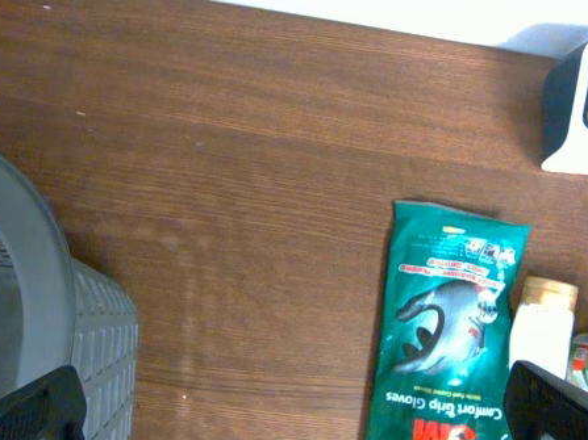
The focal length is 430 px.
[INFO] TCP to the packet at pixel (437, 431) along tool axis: 211 millimeters.
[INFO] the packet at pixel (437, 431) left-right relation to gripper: Right.
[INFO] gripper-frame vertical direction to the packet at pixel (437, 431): Down.
